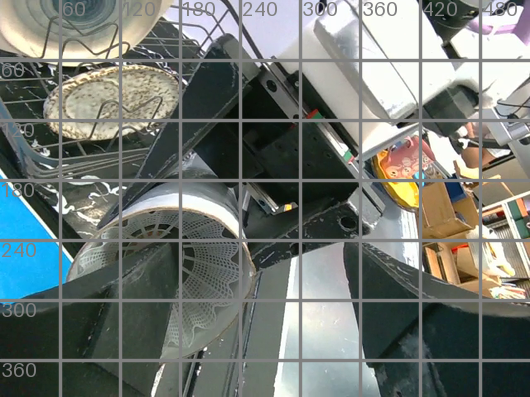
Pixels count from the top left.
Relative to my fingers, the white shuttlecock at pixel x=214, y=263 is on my left.
